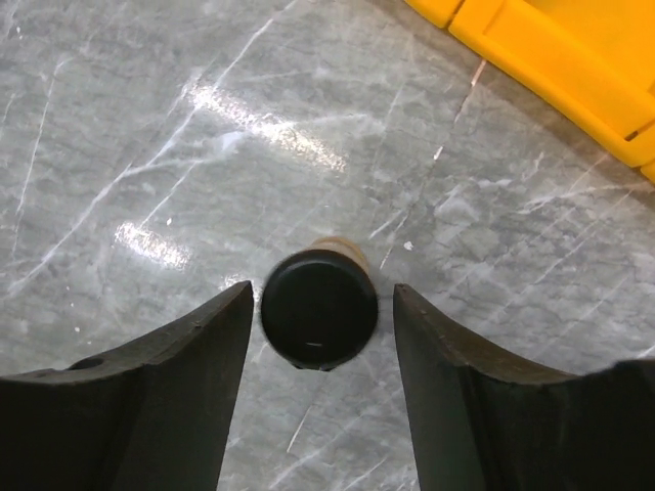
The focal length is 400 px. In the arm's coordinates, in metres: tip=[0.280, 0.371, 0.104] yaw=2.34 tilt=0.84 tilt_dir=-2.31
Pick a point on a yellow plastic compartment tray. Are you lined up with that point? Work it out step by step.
Yellow plastic compartment tray: at (583, 53)
Where the gripper would land, going straight down: (321, 293)
Error right in the image ≈ 0.116 m
Error up in the image ≈ 0.104 m
Image right, in the arm's axes = (cos(yaw), sin(yaw)) = (cos(2.34), sin(2.34)) = (-0.696, 0.718)
Image up, in the arm's axes = (-sin(yaw), cos(yaw)) = (-0.718, -0.696)
Move = error right * image right + error up * image up = 0.116 * (-0.696, 0.718) + 0.104 * (-0.718, -0.696) = (-0.155, 0.011) m
Target = tip + move = (0.280, 0.371) + (-0.155, 0.011) = (0.125, 0.382) m
Distance to move = sqrt((-0.155)^2 + 0.011^2) = 0.155 m
Lined up (within 0.02 m)? 0.155 >= 0.02, so no
